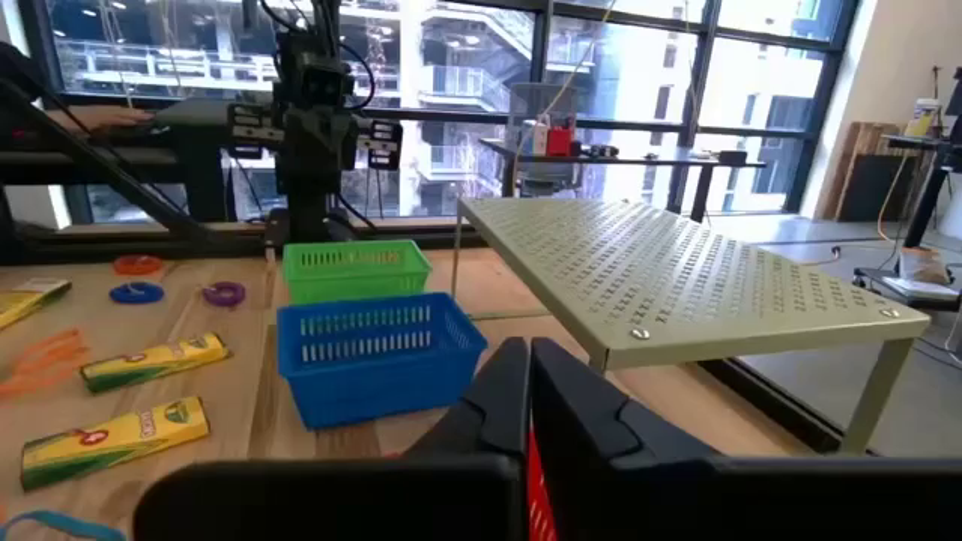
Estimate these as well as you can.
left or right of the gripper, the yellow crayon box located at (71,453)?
Left
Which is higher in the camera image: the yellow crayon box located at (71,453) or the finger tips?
The finger tips
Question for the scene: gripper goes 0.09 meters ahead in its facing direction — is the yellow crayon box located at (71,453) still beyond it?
Yes
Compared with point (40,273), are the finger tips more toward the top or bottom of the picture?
Bottom
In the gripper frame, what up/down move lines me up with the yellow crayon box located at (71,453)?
0.159 meters down
